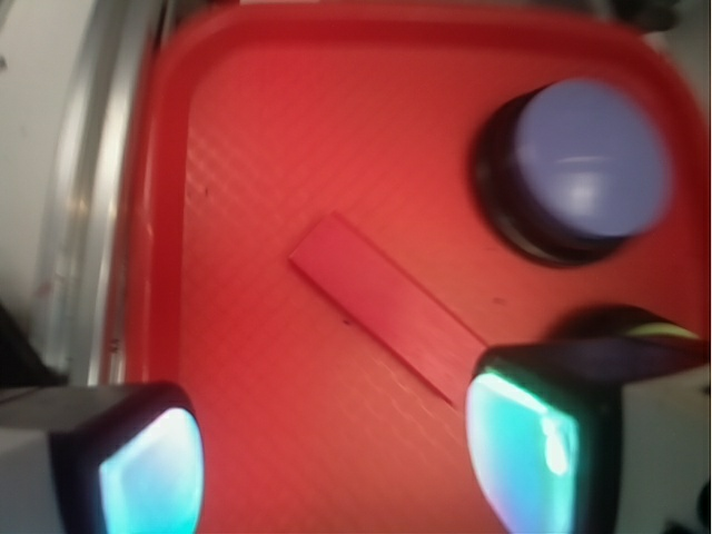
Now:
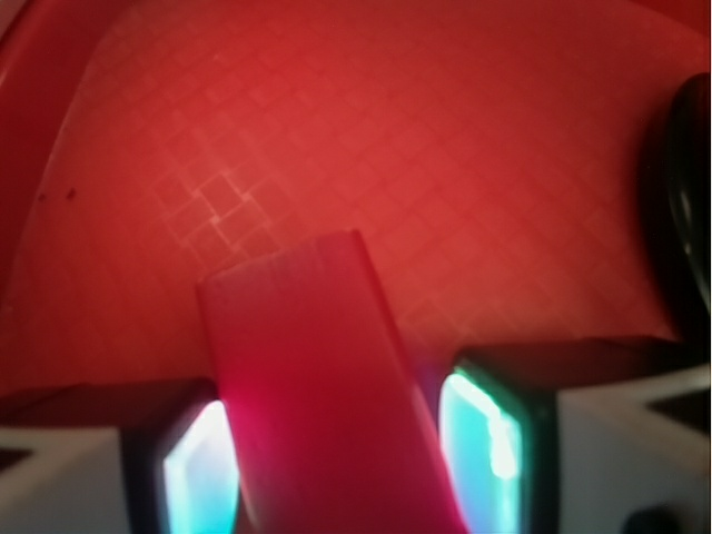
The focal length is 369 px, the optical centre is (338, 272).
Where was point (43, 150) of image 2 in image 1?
[185, 169]
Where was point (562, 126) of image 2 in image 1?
[438, 138]
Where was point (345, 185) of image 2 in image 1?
[343, 176]
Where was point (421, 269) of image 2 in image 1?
[379, 211]
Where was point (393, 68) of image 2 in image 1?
[358, 114]
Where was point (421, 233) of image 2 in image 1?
[378, 195]
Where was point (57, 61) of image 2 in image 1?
[178, 118]
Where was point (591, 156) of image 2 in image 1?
[451, 152]
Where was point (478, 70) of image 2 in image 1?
[398, 112]
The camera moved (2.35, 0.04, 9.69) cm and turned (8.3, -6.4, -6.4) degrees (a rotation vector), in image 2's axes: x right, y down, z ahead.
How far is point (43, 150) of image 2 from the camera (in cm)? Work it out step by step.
Match in image 1: (185, 169)
Lens distortion: too large to triangulate
Estimated depth: about 8.1 cm
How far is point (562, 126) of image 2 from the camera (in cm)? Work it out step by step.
Match in image 1: (438, 138)
Lens distortion: too large to triangulate
Estimated depth: about 7.8 cm
